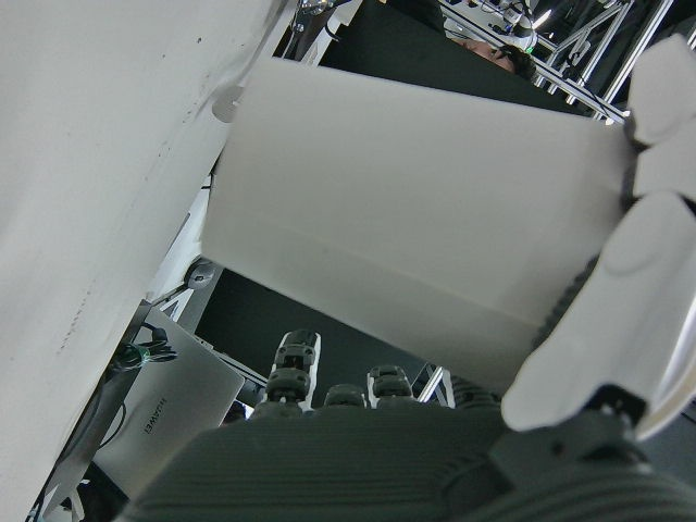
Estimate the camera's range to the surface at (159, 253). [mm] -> 477 millimetres
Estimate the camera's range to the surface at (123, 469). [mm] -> 902 millimetres
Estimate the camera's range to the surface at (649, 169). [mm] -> 80 millimetres
